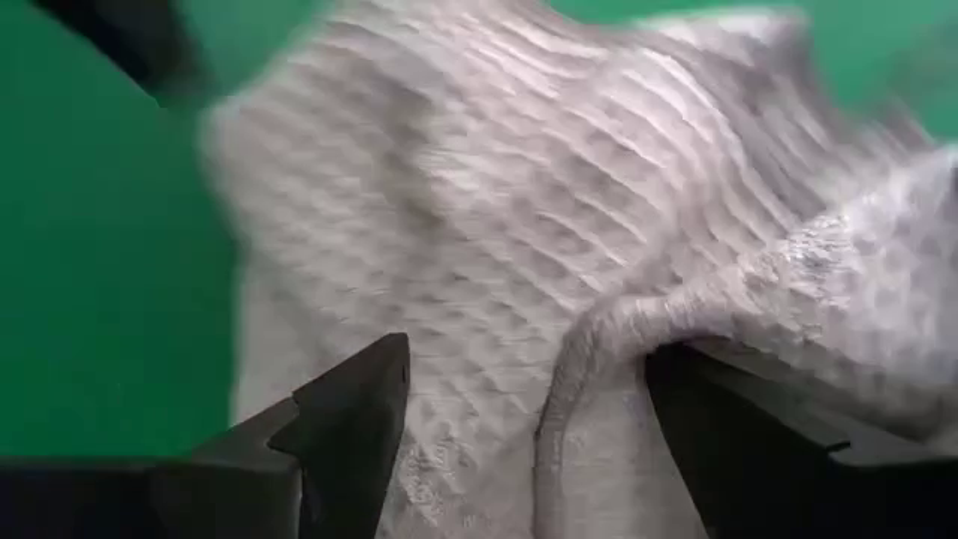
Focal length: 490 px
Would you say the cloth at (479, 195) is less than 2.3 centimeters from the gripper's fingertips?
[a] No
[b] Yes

a

